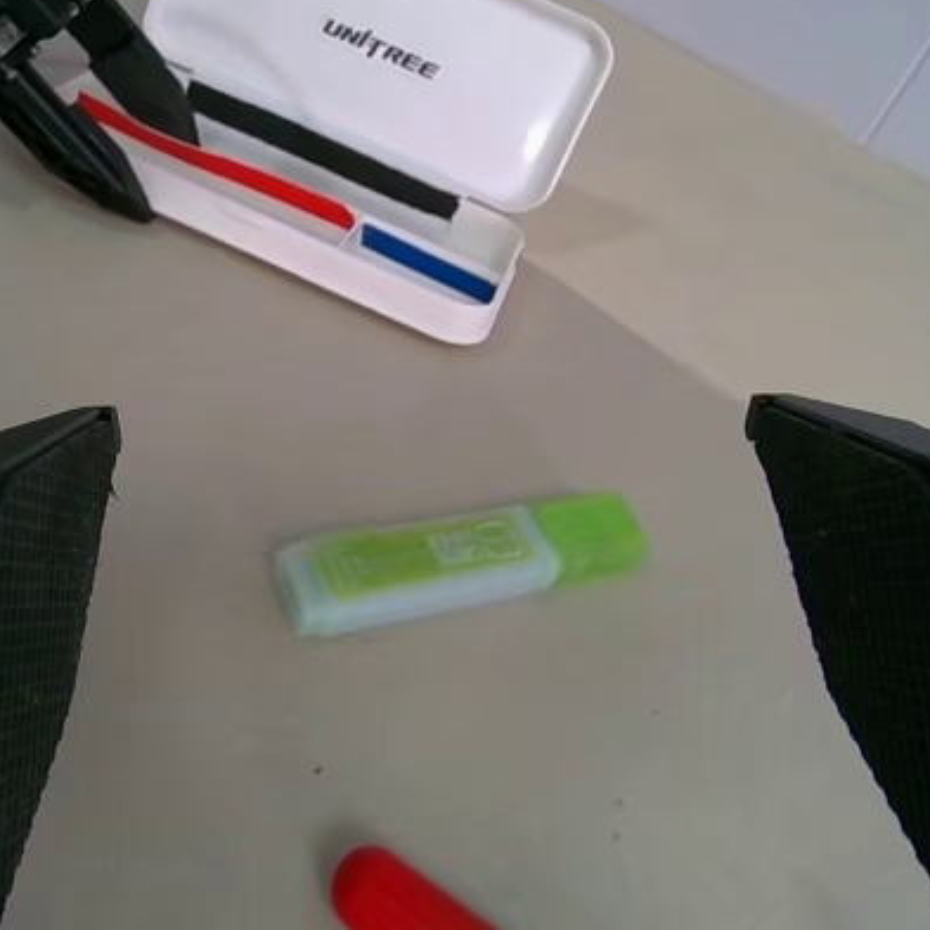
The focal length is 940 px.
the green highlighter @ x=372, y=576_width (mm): 26
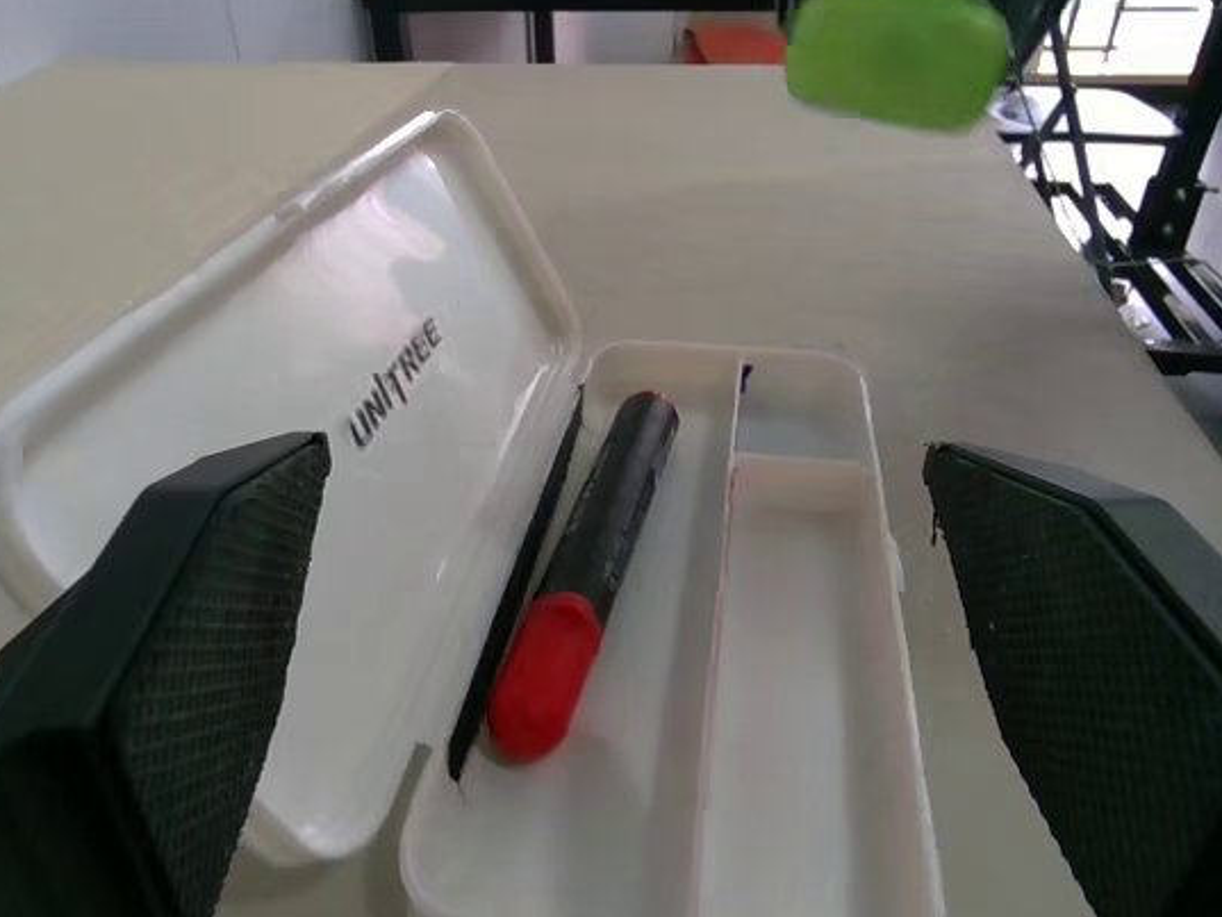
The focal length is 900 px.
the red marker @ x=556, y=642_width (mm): 17
